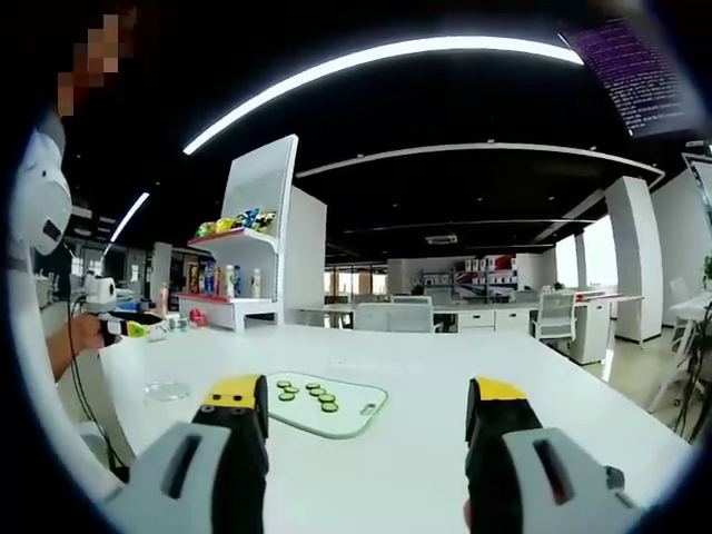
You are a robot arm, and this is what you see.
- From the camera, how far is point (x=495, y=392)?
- 8.3 cm
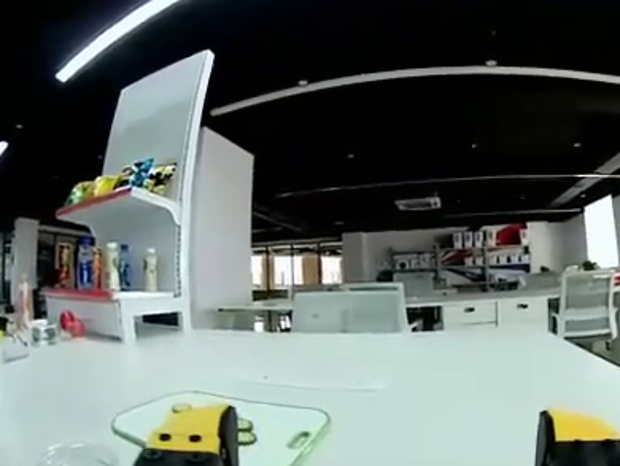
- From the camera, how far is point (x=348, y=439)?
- 34.4 cm
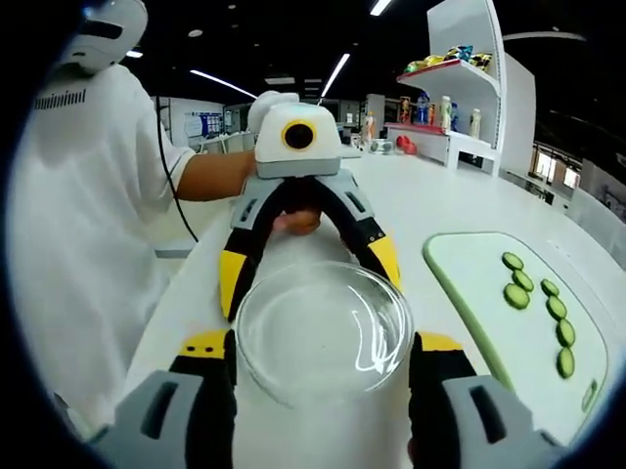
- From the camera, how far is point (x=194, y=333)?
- 11.1 cm
